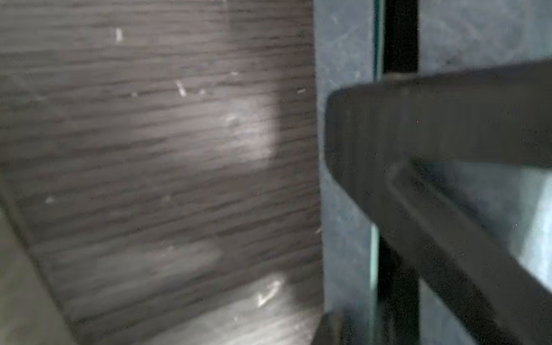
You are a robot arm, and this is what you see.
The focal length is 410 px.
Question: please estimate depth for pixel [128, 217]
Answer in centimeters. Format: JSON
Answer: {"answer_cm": 10.0}

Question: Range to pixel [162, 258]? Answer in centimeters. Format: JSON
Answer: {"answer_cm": 10.5}

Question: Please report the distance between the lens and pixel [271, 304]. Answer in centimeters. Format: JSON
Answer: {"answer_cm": 11.9}

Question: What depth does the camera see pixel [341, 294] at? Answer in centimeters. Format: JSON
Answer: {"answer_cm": 9.5}

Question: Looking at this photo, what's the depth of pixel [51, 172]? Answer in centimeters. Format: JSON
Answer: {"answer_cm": 9.2}

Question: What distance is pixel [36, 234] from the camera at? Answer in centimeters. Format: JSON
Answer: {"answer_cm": 9.4}

